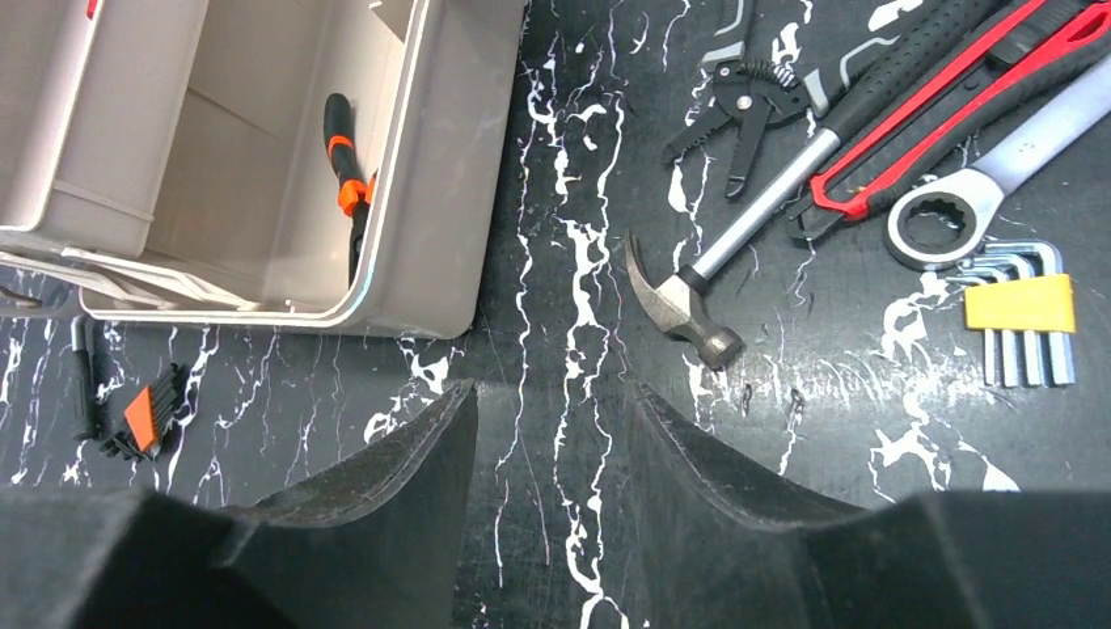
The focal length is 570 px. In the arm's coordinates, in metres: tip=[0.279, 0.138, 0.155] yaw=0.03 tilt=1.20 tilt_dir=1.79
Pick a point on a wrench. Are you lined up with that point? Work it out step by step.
Wrench: pixel (966, 195)
Where the gripper would land if lowered straight down: (678, 434)
Gap right in the picture ≈ 0.131 m
Gap up in the picture ≈ 0.091 m
Picture right, in the arm's axes = (cos(yaw), sin(yaw)) = (cos(0.03), sin(0.03)) = (1.000, 0.030)
Picture up, in the arm's axes = (-sin(yaw), cos(yaw)) = (-0.030, 1.000)
Move = gap right · picture right + gap up · picture up = 0.131 · (1.000, 0.030) + 0.091 · (-0.030, 1.000) = (0.128, 0.095) m
New position = tip + move = (0.279, 0.138) + (0.128, 0.095) = (0.407, 0.233) m
Distance to move = √(0.128² + 0.095²) = 0.159 m
Lined up (within 0.02 m)? 0.159 ≥ 0.02, so no
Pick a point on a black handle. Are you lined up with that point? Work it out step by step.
Black handle: pixel (862, 101)
Where the gripper would land if lowered straight down: (678, 434)
Gap right in the picture ≈ 0.098 m
Gap up in the picture ≈ 0.139 m
Picture right, in the arm's axes = (cos(yaw), sin(yaw)) = (cos(0.03), sin(0.03)) = (1.000, 0.030)
Picture up, in the arm's axes = (-sin(yaw), cos(yaw)) = (-0.030, 1.000)
Move = gap right · picture right + gap up · picture up = 0.098 · (1.000, 0.030) + 0.139 · (-0.030, 1.000) = (0.094, 0.142) m
New position = tip + move = (0.279, 0.138) + (0.094, 0.142) = (0.373, 0.280) m
Distance to move = √(0.094² + 0.142²) = 0.170 m
Lined up (within 0.02 m)? 0.170 ≥ 0.02, so no
